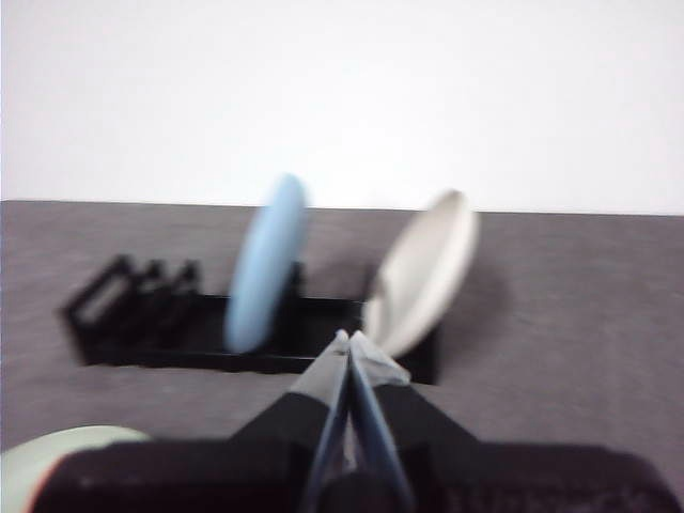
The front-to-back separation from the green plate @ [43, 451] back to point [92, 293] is 11.0 cm.
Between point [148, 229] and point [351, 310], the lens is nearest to point [351, 310].
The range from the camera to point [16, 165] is 93.3 cm.
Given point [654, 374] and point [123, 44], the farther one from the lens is point [123, 44].
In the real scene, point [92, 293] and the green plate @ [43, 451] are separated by 17.4 cm, point to point.
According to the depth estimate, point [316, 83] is 75.9 cm from the camera.
